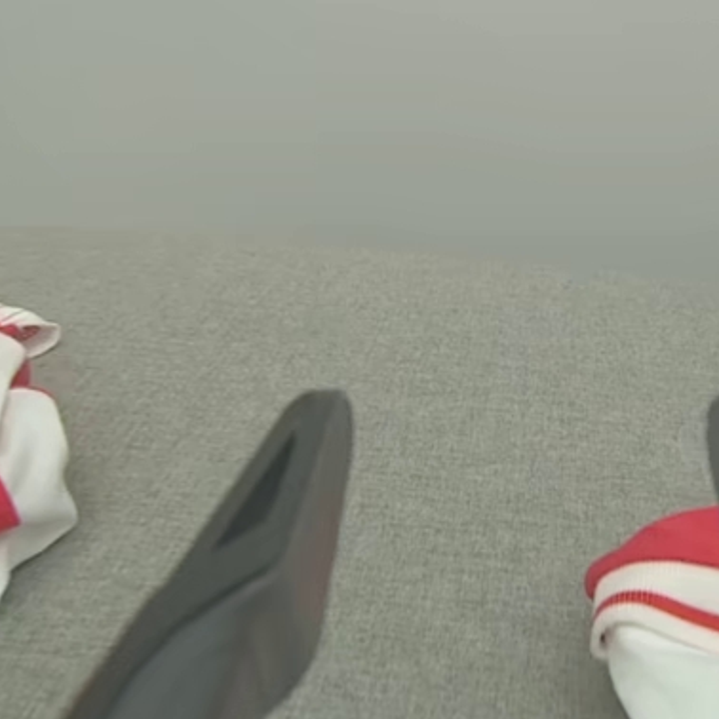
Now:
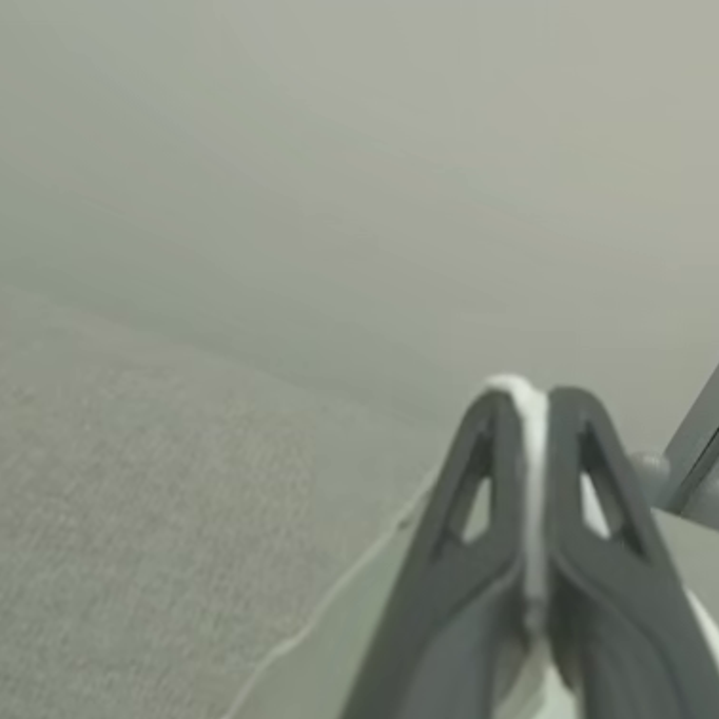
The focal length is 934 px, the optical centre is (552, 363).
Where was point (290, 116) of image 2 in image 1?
[489, 57]
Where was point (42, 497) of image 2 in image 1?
[399, 363]
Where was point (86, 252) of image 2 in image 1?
[353, 234]
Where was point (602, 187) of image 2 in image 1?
out of view
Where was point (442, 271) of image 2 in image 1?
[661, 159]
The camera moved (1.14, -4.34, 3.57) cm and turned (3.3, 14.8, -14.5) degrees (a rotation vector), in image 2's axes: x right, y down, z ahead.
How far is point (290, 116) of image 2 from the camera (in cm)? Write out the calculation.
In image 1: (489, 57)
Lens distortion: small
With the camera's turn undone = (489, 57) rotated by (-3.3, -14.8, 14.5) degrees = (319, 67)
Disparity in y = 67 - 116 = -49 px
Pixels from centre = 67 - 363 = -296 px
Depth = (focal length × move down - pixels from centre × move ahead) / disparity = (934 × (-4.34) - (-296) × 3.57) / (-49) = (-4053.56 - (-1056.72)) / (-49) = -2996.84 / (-49) = 61.2 cm
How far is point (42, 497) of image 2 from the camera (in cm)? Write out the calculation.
In image 1: (399, 363)
Lens distortion: small
With the camera's turn undone = (399, 363) rotated by (-3.3, -14.8, 14.5) degrees = (135, 345)
Disparity in y = 345 - 497 = -152 px
Pixels from centre = 345 - 363 = -18 px
Depth = (focal length × move down - pixels from centre × move ahead) / disparity = (934 × (-4.34) - (-18) × 3.57) / (-152) = (-4053.56 - (-64.26)) / (-152) = -3989.3 / (-152) = 26.2 cm
